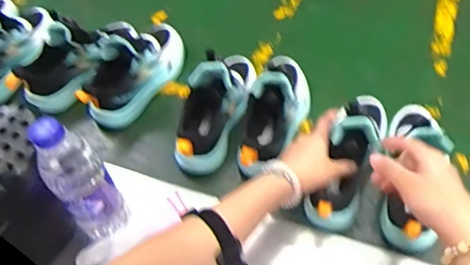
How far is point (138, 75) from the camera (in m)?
0.719
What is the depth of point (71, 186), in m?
0.516
